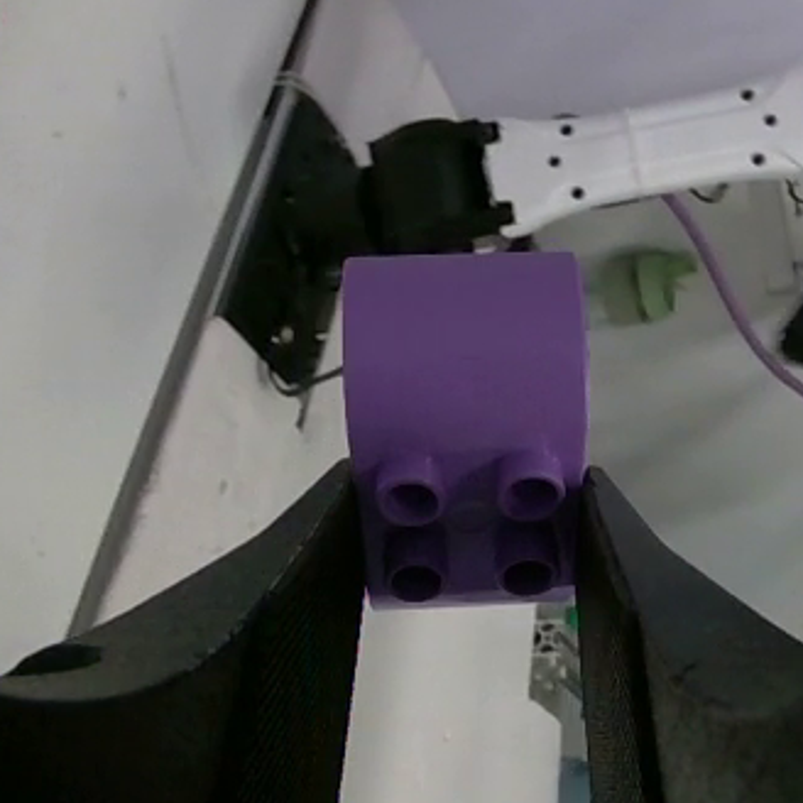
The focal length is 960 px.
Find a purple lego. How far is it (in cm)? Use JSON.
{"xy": [466, 346], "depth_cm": 12.3}
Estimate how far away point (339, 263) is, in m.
0.596
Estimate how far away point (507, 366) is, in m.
0.123
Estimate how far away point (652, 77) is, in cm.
85.3
